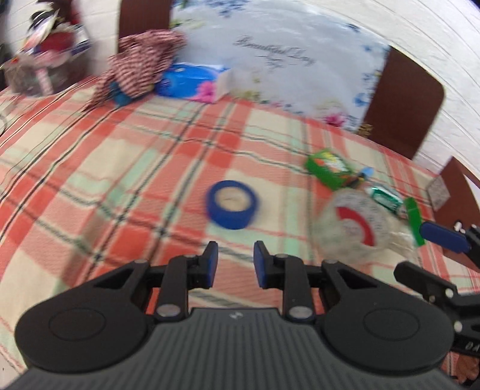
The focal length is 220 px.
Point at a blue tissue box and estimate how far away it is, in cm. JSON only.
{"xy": [192, 79], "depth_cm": 38.2}
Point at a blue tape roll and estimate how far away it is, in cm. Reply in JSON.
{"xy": [232, 204], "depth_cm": 24.1}
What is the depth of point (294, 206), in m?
0.265
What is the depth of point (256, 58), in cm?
41.3
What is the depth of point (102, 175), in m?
0.241
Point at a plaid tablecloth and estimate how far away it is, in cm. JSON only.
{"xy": [90, 168], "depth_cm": 24.5}
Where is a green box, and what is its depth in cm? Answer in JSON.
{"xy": [328, 166], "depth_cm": 30.0}
